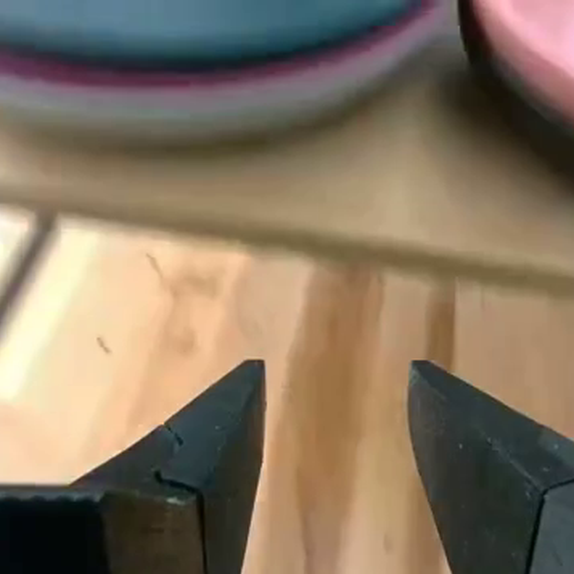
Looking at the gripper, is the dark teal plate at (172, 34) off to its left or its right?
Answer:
left
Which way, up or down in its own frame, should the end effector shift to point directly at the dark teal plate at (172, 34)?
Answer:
up
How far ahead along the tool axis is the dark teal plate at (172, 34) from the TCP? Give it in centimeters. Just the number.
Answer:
3.7
